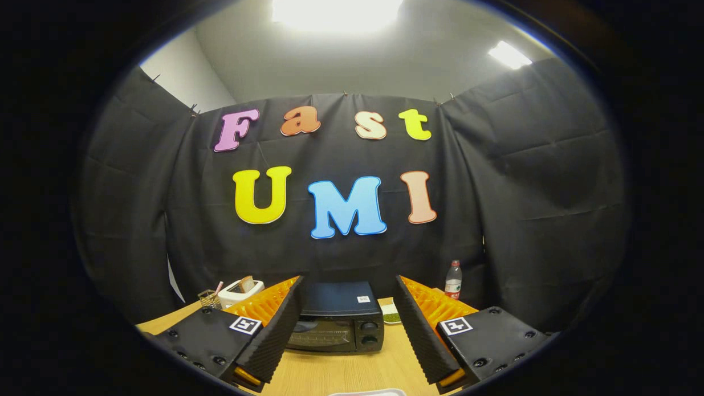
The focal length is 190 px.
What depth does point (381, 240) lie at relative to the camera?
2.758 feet

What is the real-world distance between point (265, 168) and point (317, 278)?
2.214 feet

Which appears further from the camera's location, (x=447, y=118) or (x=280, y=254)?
(x=447, y=118)

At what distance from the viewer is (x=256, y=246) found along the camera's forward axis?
771 millimetres

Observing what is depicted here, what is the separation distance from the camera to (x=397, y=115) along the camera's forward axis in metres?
1.070

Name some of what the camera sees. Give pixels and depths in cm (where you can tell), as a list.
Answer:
- white toaster [235,294]: 41.9 cm
- clear bottle [453,280]
- oven [340,323]: 30.7 cm
- table [350,371]

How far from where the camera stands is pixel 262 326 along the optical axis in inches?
2.42

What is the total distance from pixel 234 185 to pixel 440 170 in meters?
1.131

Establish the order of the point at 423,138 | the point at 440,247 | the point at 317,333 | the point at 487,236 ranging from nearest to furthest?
the point at 317,333, the point at 487,236, the point at 440,247, the point at 423,138

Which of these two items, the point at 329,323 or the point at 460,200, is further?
the point at 460,200

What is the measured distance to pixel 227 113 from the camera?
965 millimetres

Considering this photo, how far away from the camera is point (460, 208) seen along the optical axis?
86.6cm

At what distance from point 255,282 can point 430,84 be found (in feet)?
8.797

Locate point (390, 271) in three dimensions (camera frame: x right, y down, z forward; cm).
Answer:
(18.0, 39.6, 80.5)

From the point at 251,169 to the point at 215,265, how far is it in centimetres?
61.1

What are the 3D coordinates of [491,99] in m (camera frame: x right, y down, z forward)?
(0.783, -0.664, 0.685)

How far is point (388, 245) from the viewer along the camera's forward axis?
0.837 meters

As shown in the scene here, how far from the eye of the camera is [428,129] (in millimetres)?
1066
